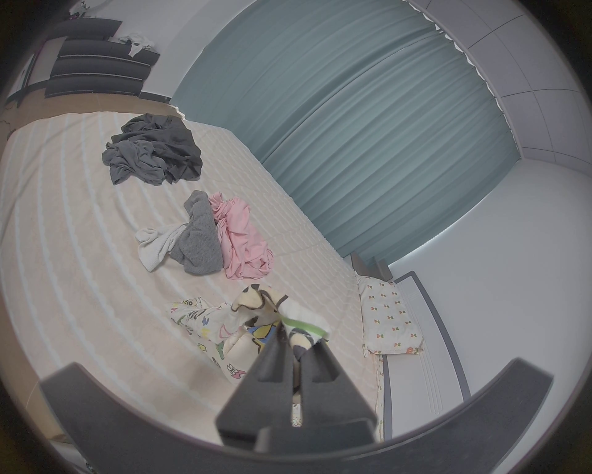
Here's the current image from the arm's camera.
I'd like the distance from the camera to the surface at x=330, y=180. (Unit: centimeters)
140.8 cm
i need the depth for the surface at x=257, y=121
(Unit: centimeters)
129.6 cm
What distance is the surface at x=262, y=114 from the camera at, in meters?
1.258 m
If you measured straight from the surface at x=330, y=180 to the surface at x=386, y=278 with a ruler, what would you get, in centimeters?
105.9 cm
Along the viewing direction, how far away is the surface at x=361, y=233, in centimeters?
155.3 cm
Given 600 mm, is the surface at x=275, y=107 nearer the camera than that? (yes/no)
No
